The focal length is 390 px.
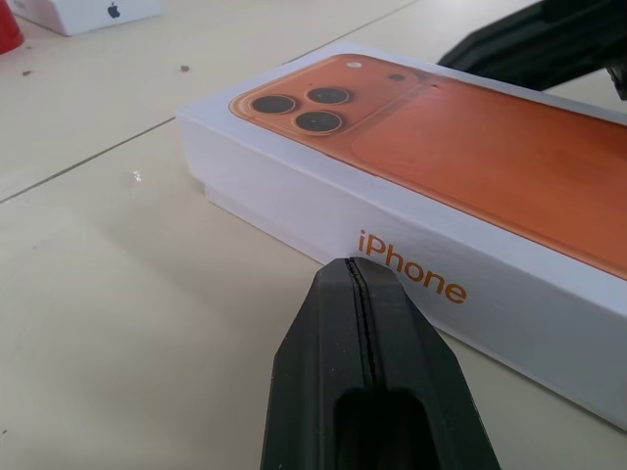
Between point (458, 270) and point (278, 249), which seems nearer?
point (458, 270)

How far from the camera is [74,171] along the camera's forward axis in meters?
0.18

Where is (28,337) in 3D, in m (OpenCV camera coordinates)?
(-0.084, 0.030, 0.112)

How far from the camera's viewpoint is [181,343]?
10.7cm

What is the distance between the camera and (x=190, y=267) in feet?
0.42

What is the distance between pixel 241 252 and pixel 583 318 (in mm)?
99

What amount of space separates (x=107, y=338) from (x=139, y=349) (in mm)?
11

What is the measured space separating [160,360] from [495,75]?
0.532 ft

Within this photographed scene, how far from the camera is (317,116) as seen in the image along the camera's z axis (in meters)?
0.12

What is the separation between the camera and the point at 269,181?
11.3 cm

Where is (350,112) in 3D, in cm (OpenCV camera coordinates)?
(1.1, -4.0, 12.3)

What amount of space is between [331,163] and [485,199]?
0.04 meters

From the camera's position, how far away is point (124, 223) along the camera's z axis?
0.15m

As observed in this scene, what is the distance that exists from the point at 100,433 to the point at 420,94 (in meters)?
0.14

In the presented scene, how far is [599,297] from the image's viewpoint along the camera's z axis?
7.2cm

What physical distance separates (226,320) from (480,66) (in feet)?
0.46

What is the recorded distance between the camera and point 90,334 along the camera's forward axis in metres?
0.11

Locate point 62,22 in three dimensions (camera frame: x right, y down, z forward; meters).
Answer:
(-0.220, -0.188, 0.332)

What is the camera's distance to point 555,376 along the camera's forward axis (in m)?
0.09

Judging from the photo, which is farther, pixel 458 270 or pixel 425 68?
pixel 425 68

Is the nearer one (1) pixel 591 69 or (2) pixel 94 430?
(2) pixel 94 430
